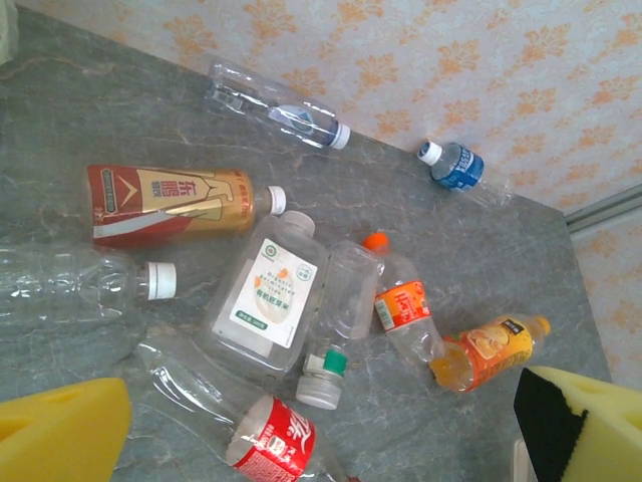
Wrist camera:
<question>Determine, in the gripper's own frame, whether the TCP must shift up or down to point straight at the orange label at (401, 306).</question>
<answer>To aim directly at the orange label at (401, 306), the end effector must shift, in its own frame, down.</answer>
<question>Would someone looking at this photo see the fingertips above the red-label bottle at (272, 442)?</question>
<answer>Yes.</answer>
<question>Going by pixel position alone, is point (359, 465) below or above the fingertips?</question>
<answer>In the photo, point (359, 465) is below the fingertips.</answer>
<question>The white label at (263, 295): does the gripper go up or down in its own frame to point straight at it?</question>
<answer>To aim directly at the white label at (263, 295), the end effector must shift, in its own frame, down.</answer>
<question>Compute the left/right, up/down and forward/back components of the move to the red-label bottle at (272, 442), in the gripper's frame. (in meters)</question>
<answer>Shift 0.037 meters left, 0.196 meters down and 0.133 meters forward.</answer>
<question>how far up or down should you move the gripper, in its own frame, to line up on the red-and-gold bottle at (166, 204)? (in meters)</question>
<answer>You'd move 0.042 meters down.</answer>
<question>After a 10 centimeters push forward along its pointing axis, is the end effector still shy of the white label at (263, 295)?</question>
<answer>yes</answer>
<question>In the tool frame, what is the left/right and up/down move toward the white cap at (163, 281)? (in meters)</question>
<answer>To center the white cap at (163, 281) on the tool axis, the gripper moves 0.128 meters left and 0.096 meters down.</answer>
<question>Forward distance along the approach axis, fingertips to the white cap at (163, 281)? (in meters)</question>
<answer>Approx. 0.202 meters.</answer>
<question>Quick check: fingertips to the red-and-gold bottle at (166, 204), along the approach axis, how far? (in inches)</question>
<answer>About 9.2 inches.</answer>
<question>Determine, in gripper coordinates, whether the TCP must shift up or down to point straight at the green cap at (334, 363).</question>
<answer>For pointing at the green cap at (334, 363), the required vertical shift in the gripper frame is down.</answer>
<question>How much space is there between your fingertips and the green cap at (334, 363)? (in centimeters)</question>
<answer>28.3 centimeters.</answer>
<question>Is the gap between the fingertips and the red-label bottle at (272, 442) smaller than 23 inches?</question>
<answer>yes</answer>
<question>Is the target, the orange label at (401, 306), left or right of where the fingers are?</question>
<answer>The orange label at (401, 306)? right.</answer>
